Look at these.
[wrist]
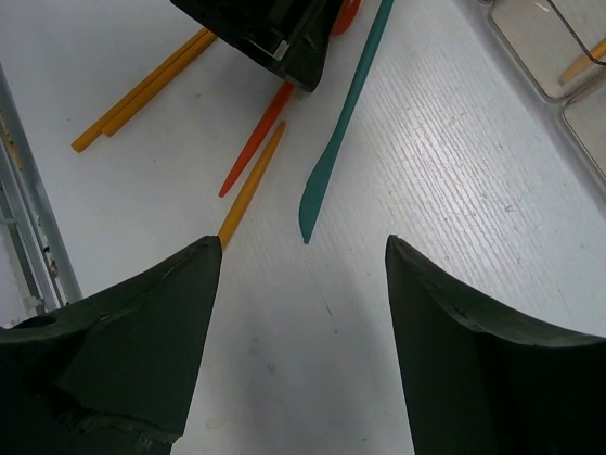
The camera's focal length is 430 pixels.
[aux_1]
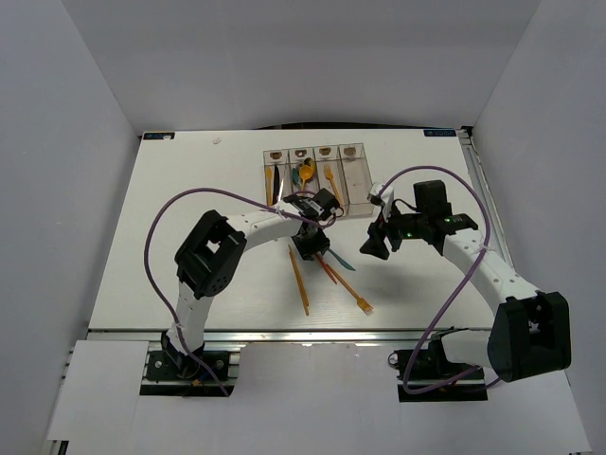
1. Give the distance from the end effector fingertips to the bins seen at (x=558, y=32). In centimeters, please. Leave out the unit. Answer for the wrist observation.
23.0
